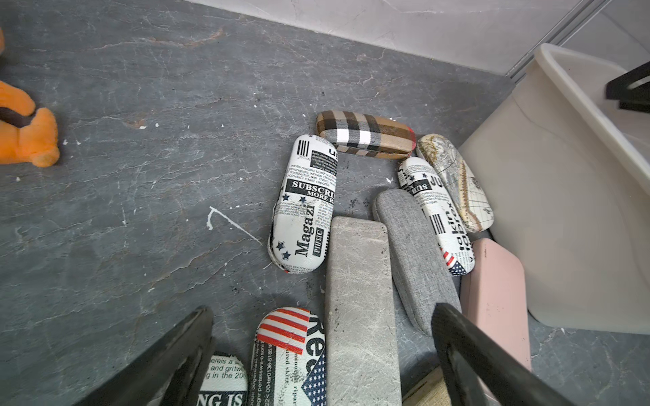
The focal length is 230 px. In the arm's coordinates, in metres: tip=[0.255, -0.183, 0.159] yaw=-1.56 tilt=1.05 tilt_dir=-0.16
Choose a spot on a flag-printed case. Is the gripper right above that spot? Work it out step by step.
Flag-printed case: pixel (292, 351)
Where the gripper would land: (285, 334)
Gap right in the image ~ 0.006 m
Gap up in the image ~ -0.011 m
Image right, in the arm's axes = (cos(yaw), sin(yaw)) = (cos(-1.56), sin(-1.56)) = (0.011, -1.000)
Image up, in the arm's axes = (-sin(yaw), cos(yaw)) = (1.000, 0.011)
Move = gap right * image right + gap up * image up = 0.006 * (0.011, -1.000) + (-0.011) * (1.000, 0.011) = (-0.011, -0.006) m
Target = tip + move = (0.255, -0.183) + (-0.011, -0.006) = (0.244, -0.189) m
Length of the move = sqrt((-0.011)**2 + (-0.006)**2) = 0.013 m
Lined up (within 0.02 m)? 0.013 < 0.02, so yes
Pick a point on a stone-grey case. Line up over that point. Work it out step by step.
Stone-grey case: pixel (359, 298)
Where the gripper would land: (285, 334)
Gap right in the image ~ 0.067 m
Gap up in the image ~ 0.028 m
Image right, in the arm's axes = (cos(yaw), sin(yaw)) = (cos(-1.56), sin(-1.56)) = (0.011, -1.000)
Image up, in the arm's axes = (-sin(yaw), cos(yaw)) = (1.000, 0.011)
Move = gap right * image right + gap up * image up = 0.067 * (0.011, -1.000) + 0.028 * (1.000, 0.011) = (0.029, -0.067) m
Target = tip + move = (0.255, -0.183) + (0.029, -0.067) = (0.284, -0.250) m
Length of the move = sqrt(0.029**2 + (-0.067)**2) = 0.073 m
Already lined up (within 0.02 m)? 0.073 >= 0.02, so no
